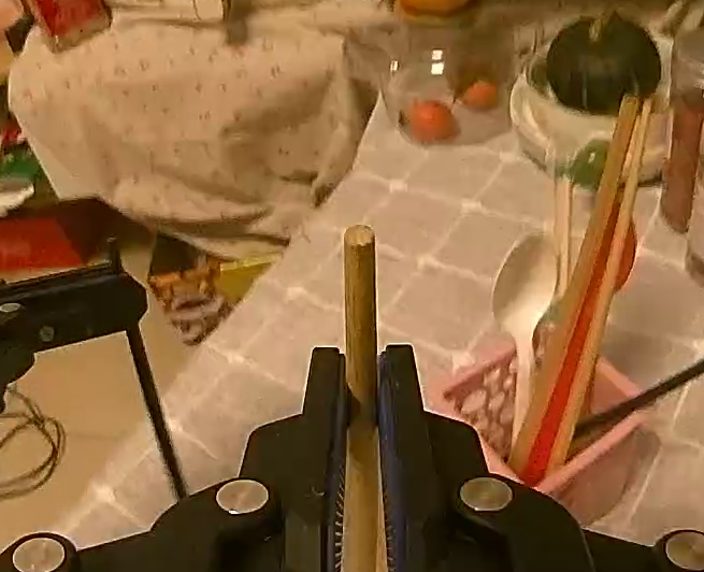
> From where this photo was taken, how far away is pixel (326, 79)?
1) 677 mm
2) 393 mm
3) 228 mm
1
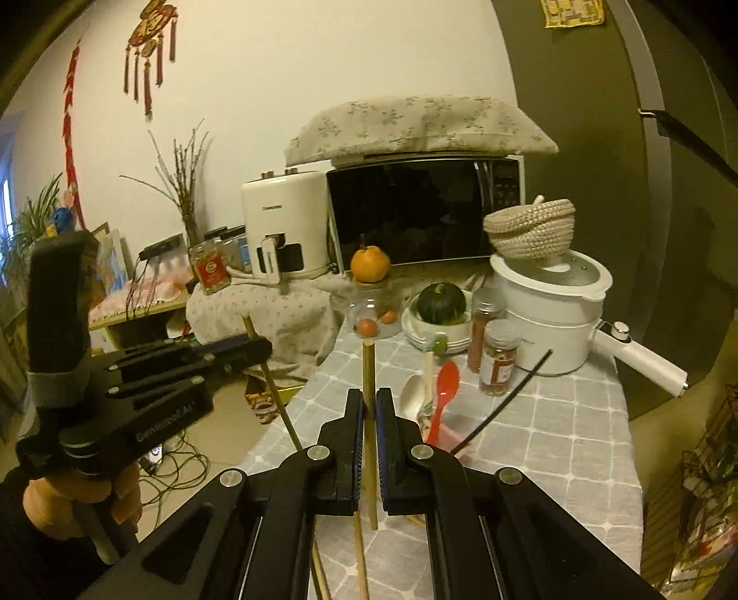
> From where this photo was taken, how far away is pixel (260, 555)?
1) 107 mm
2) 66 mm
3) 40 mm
3
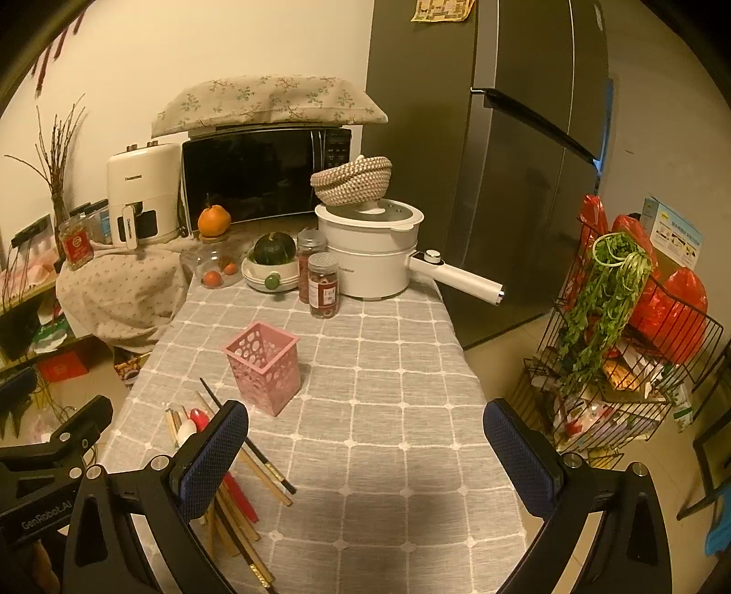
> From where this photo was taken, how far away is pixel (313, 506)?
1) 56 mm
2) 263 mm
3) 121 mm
2
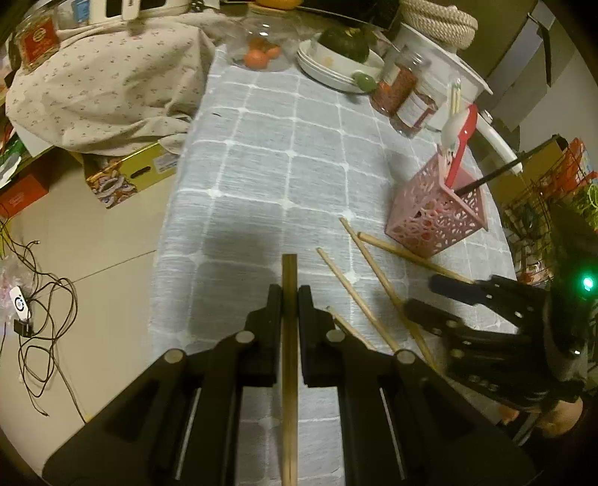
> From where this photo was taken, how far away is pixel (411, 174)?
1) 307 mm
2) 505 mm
1
